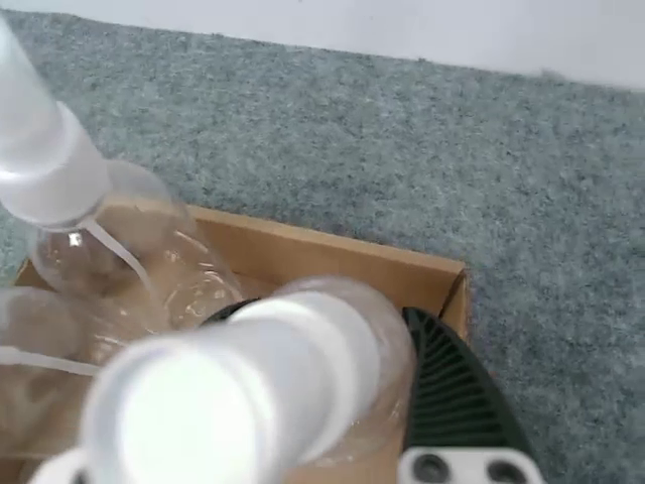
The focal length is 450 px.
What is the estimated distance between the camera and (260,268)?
0.644ft

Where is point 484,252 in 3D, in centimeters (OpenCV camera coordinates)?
(7.1, 0.5, 21.2)

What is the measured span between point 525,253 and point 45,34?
33.6 cm

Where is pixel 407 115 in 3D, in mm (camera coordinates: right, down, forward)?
(42, -72, 256)

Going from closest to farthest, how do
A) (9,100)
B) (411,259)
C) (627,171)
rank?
(9,100)
(411,259)
(627,171)

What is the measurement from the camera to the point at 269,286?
0.21 meters

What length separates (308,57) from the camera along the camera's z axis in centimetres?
28.1

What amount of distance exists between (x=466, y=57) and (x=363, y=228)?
0.393 feet

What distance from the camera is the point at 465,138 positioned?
245 mm

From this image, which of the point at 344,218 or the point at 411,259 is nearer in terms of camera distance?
the point at 411,259

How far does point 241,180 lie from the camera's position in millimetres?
245

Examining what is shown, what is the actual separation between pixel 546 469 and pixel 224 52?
0.28 metres

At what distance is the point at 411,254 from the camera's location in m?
0.15

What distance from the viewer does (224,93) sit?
275 millimetres

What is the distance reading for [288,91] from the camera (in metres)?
0.27

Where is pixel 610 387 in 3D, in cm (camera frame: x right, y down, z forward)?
(11.0, 5.7, 18.0)

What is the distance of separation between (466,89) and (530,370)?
0.520ft

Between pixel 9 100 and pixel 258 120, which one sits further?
pixel 258 120

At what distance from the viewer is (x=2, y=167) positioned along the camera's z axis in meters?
0.09

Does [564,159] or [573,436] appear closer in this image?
[573,436]

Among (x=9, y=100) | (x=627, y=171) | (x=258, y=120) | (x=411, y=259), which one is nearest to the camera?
(x=9, y=100)

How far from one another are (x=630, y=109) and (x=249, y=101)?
0.697ft

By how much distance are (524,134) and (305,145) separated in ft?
0.39
